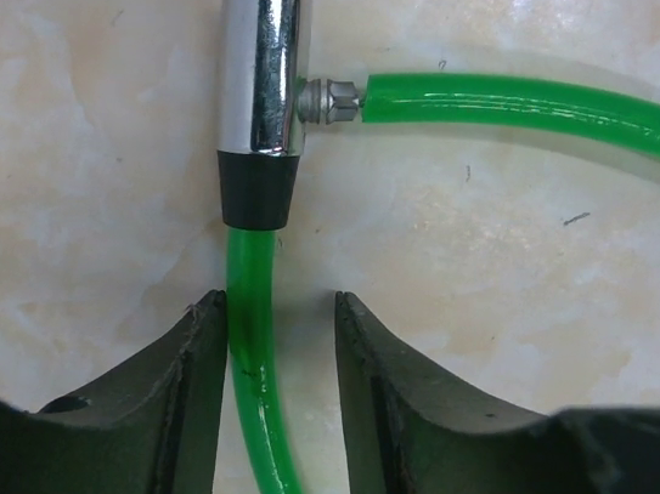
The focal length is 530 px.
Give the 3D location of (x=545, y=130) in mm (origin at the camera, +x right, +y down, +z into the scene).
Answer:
(56, -31, 143)

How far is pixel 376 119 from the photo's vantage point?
0.136 meters

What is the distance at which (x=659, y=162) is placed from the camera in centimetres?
14.6

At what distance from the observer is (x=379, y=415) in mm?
83

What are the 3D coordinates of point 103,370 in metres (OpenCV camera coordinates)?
(-0.070, 0.038, 0.157)

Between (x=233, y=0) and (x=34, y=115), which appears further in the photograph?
(x=34, y=115)

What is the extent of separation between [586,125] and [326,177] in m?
0.067

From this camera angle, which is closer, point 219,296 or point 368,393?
point 368,393

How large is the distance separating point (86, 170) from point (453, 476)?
12.9cm

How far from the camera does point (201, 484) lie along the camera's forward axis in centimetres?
10.0

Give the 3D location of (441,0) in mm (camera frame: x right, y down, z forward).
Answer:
(28, -63, 135)

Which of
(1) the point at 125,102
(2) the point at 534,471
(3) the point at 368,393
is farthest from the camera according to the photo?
(1) the point at 125,102

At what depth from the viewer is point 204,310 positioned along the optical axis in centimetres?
12.5

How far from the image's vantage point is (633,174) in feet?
0.481

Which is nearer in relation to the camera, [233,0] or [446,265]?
[233,0]

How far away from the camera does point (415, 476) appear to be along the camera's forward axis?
0.062m

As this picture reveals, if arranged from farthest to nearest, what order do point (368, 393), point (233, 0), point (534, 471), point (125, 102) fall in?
point (125, 102)
point (233, 0)
point (368, 393)
point (534, 471)

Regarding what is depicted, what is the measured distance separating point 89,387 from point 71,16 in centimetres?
10.4

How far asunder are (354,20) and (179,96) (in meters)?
0.050

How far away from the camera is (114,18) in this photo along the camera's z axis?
13.3cm

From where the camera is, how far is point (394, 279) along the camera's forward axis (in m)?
0.152

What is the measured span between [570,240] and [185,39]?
0.118m
